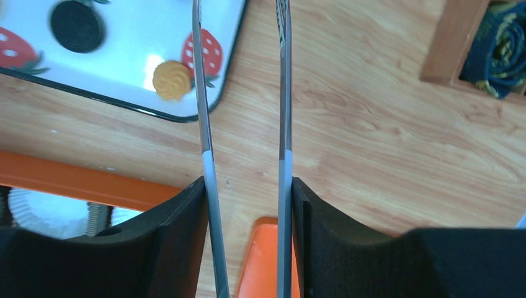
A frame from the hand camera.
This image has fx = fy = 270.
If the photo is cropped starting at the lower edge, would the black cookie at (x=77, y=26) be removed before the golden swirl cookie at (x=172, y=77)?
no
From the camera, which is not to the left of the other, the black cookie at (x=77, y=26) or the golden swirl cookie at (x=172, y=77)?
the golden swirl cookie
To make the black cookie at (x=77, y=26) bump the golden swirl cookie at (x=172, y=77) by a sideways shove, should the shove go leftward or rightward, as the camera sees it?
rightward
